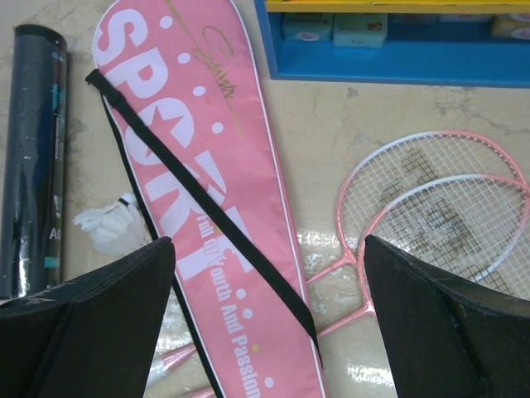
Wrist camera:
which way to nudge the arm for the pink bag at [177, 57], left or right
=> left
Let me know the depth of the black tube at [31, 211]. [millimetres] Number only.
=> 420
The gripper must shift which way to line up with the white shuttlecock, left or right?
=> left
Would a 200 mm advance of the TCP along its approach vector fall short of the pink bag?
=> yes
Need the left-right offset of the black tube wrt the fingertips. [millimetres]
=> left: 311
